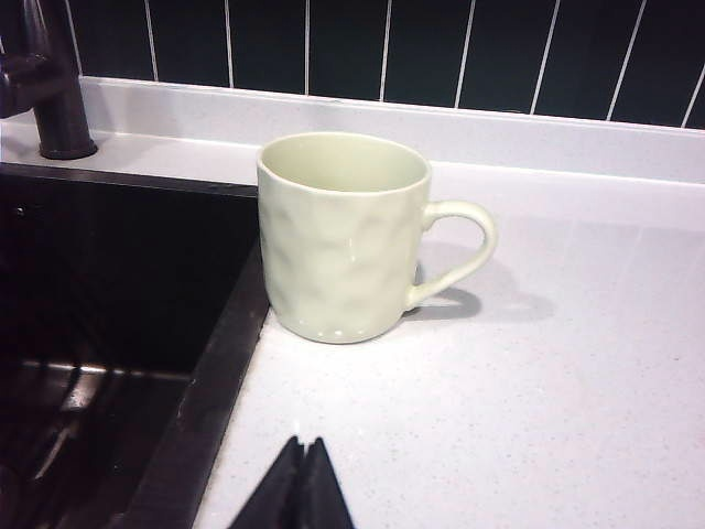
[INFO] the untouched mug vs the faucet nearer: The untouched mug
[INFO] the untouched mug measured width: 123mm
